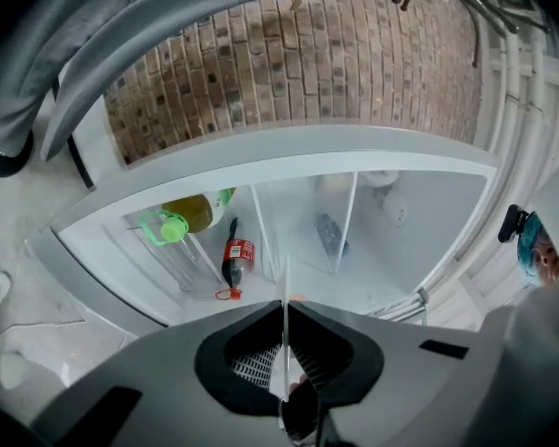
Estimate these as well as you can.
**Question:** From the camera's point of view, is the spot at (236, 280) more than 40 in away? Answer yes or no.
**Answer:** No.

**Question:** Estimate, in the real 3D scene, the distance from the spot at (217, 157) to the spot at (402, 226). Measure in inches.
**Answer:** 20.2 in.

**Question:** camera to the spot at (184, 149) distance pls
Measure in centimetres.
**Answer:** 10.3 cm.

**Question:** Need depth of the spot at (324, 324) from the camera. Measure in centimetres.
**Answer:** 6.7 cm.

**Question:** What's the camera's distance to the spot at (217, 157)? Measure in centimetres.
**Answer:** 10.7 cm.

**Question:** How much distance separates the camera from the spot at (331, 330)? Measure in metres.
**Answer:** 0.061 m.

